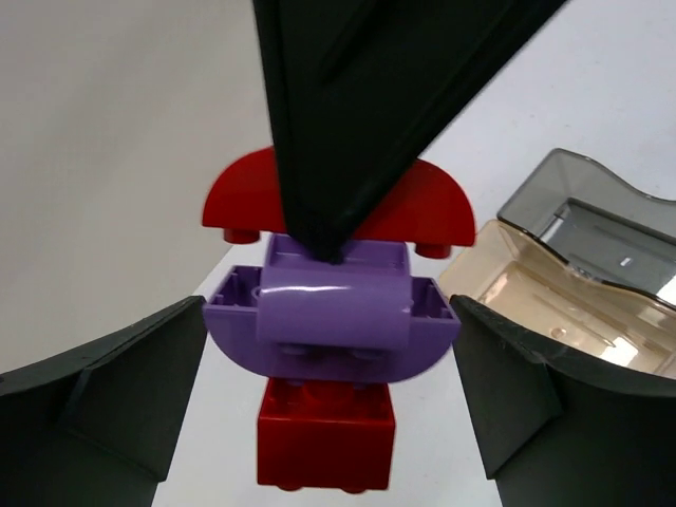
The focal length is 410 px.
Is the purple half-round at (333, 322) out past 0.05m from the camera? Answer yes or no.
yes
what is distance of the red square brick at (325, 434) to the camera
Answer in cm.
9.5cm from the camera.
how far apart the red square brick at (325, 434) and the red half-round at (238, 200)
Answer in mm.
Straight line: 57mm.
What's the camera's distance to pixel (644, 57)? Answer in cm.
Pixel (644, 57) sits about 41.6cm away.
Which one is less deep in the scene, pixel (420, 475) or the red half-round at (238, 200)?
The red half-round at (238, 200) is nearer.
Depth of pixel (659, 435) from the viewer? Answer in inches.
2.1in, roughly.
